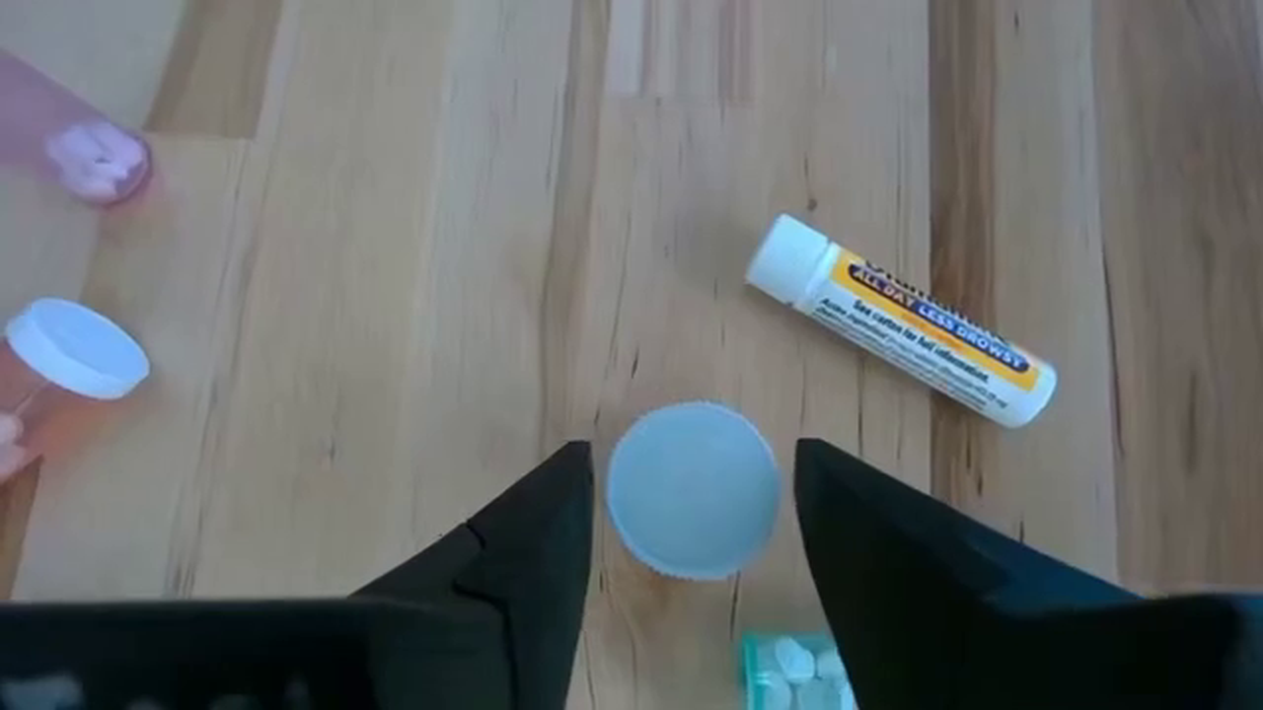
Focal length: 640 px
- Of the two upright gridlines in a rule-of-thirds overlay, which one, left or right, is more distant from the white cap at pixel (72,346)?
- Right
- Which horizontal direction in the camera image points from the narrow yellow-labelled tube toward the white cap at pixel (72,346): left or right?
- Left
